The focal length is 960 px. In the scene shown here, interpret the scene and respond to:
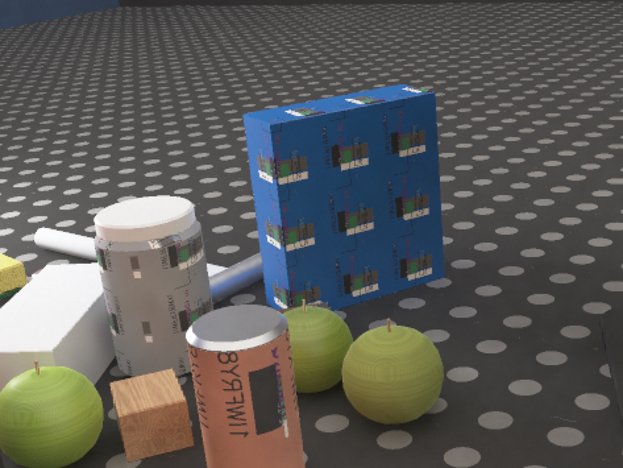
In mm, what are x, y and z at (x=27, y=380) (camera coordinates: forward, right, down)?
(694, -202, 104)

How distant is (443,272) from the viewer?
97.7 centimetres

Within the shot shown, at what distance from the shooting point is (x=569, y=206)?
1.155m

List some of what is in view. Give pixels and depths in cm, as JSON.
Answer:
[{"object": "can", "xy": [246, 404], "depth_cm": 60.8}, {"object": "block", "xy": [152, 414], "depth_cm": 70.0}]

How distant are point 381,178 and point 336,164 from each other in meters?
0.052

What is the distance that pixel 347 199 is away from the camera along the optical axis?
0.903 m

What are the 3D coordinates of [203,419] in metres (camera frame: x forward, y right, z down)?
(0.629, -0.071, 0.121)

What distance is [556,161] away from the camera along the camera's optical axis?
4.405 feet

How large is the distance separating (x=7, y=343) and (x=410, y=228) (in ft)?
1.278

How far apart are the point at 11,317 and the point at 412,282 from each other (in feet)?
1.251

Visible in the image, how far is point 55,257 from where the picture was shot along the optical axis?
115.9cm

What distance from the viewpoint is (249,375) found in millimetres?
602

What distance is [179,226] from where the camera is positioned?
794 millimetres

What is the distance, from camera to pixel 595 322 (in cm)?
84.7
